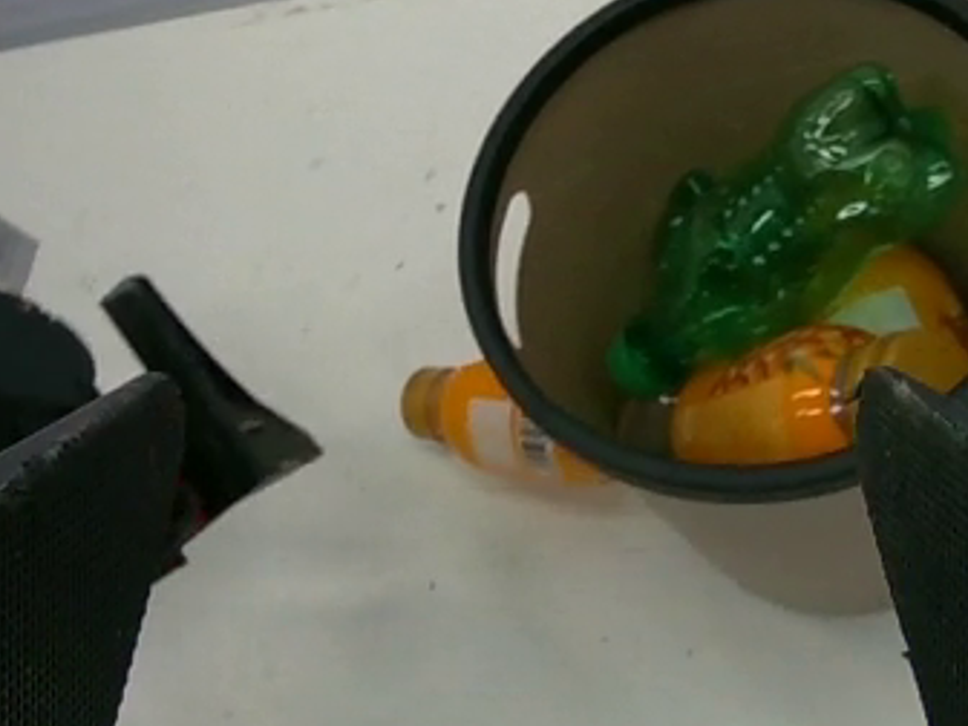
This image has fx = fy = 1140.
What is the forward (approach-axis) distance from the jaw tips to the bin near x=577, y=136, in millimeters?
Around 220 millimeters
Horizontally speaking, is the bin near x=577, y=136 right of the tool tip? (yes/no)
Yes
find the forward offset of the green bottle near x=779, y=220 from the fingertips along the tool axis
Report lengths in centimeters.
Around 17 centimeters
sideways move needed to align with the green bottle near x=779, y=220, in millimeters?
86 millimeters right
